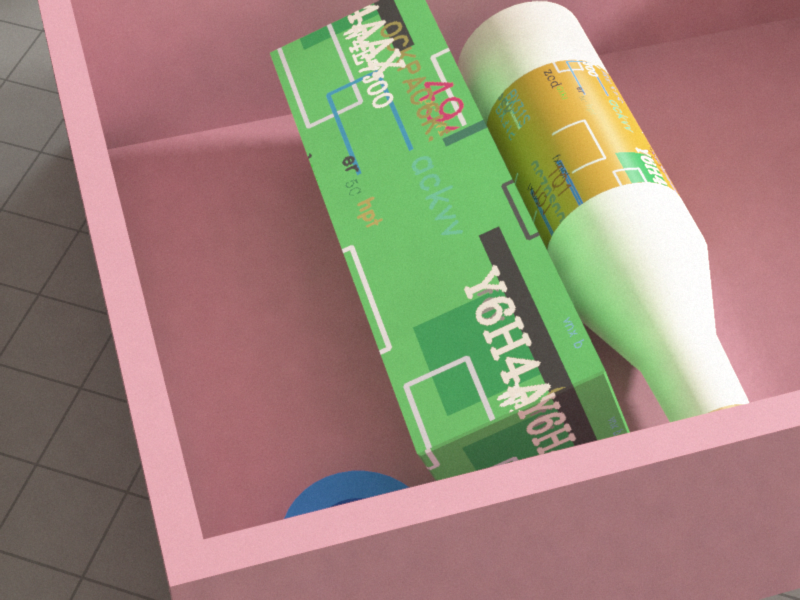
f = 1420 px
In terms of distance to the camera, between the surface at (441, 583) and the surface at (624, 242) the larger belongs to the surface at (624, 242).
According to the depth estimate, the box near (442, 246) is 50.7 cm from the camera.
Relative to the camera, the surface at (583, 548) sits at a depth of 44.0 cm.
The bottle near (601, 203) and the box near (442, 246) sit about 8.2 cm from each other.
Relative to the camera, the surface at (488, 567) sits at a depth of 43.0 cm.
